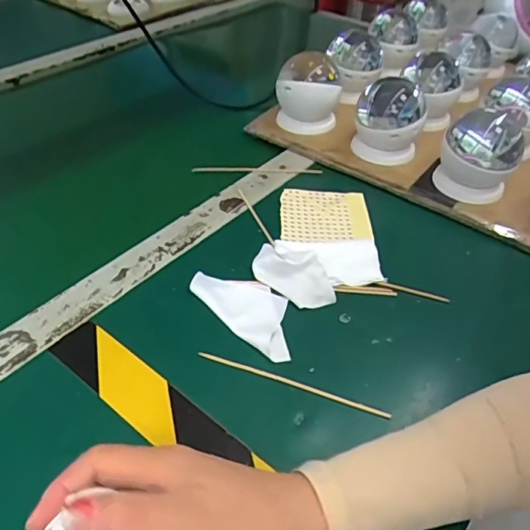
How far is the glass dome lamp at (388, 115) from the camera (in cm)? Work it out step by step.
Endpoints: (388, 76), (388, 165)
Actual span: about 9.6 cm
Span in the image = 165 - 76 = 89 px
Focal length: about 500 px
Distance = focal length * actual span / span in the image = 500 * 9.6 / 89 = 53.9 cm
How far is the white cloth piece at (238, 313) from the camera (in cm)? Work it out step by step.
Endpoints: (189, 285), (290, 359)
Actual span: about 10.2 cm
Span in the image = sqrt((290 - 189)^2 + (359 - 285)^2) = 125 px
Distance = focal length * actual span / span in the image = 500 * 10.2 / 125 = 40.8 cm
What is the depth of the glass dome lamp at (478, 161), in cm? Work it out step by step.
Endpoints: (478, 107), (478, 204)
Actual span: about 9.5 cm
Span in the image = 204 - 107 = 97 px
Distance = focal length * actual span / span in the image = 500 * 9.5 / 97 = 49.0 cm
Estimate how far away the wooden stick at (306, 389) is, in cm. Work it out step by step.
Endpoints: (198, 352), (391, 417)
Actual span: about 14.6 cm
Span in the image = sqrt((391 - 198)^2 + (417 - 352)^2) = 204 px
Distance = focal length * actual span / span in the image = 500 * 14.6 / 204 = 35.8 cm
